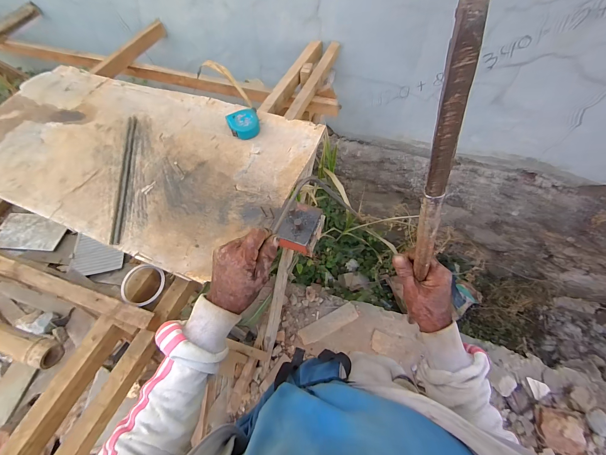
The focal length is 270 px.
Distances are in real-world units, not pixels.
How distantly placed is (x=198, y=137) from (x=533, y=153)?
1404mm

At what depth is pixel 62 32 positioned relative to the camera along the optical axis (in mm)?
1612

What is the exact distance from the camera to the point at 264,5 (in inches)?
42.41

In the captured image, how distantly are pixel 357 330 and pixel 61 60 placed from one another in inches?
79.97

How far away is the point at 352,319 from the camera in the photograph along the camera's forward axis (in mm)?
1446

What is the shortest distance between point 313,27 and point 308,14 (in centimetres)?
4.8

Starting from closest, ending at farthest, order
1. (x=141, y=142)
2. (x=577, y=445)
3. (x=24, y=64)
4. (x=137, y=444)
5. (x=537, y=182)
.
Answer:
(x=137, y=444)
(x=141, y=142)
(x=577, y=445)
(x=537, y=182)
(x=24, y=64)

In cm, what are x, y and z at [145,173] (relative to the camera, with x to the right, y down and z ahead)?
(-40.5, -14.0, 69.3)

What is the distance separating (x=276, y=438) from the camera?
0.276 metres

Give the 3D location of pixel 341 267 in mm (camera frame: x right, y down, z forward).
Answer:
(303, 312, 2100)

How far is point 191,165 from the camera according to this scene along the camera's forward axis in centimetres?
70.2

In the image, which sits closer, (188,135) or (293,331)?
(188,135)

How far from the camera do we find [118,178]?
2.255ft

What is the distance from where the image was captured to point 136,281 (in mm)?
614

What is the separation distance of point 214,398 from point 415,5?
174.6 centimetres

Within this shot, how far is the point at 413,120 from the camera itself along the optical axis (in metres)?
1.277

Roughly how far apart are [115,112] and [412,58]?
1073 millimetres

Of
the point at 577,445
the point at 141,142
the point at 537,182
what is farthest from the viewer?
the point at 537,182

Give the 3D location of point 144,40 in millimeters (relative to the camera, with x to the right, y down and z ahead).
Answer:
(-759, -897, 1292)

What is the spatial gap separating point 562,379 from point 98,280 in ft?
7.942

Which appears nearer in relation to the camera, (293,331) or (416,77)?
(416,77)

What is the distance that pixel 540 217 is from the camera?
1.428 m

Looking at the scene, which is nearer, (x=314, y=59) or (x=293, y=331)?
(x=314, y=59)
